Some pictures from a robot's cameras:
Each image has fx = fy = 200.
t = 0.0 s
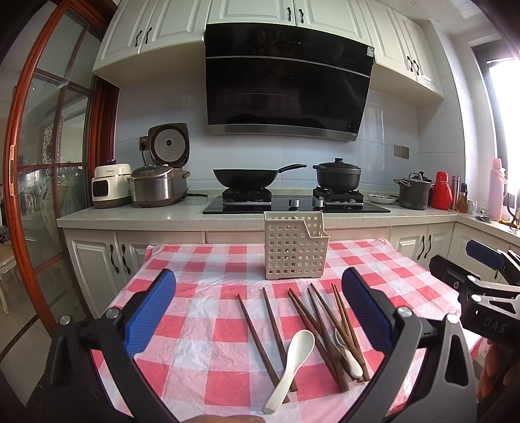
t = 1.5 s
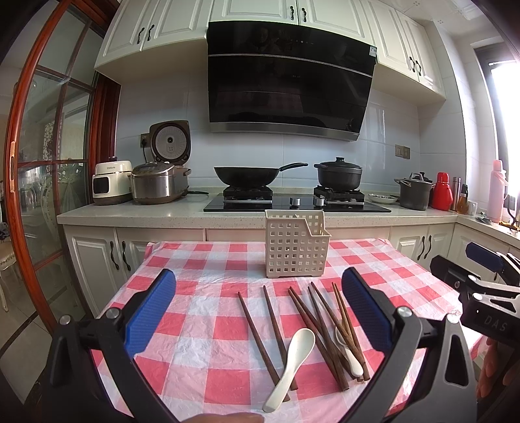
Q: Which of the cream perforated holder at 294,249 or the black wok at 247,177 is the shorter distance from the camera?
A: the cream perforated holder
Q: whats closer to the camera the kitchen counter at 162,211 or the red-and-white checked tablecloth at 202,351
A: the red-and-white checked tablecloth
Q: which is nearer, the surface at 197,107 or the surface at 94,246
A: the surface at 94,246
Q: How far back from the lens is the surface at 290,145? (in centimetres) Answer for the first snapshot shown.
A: 118.0 centimeters
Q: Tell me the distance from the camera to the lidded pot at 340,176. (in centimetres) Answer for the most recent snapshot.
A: 85.8 centimeters
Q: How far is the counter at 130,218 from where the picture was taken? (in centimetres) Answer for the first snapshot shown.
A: 64.7 centimeters
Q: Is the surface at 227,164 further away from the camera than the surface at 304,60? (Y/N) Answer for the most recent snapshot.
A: Y
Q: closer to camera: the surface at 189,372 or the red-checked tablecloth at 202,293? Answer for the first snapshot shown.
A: the surface at 189,372
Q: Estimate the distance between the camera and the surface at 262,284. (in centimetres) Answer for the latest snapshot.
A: 42.6 centimeters
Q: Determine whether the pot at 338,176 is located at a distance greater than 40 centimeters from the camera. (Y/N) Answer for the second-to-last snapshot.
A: Y
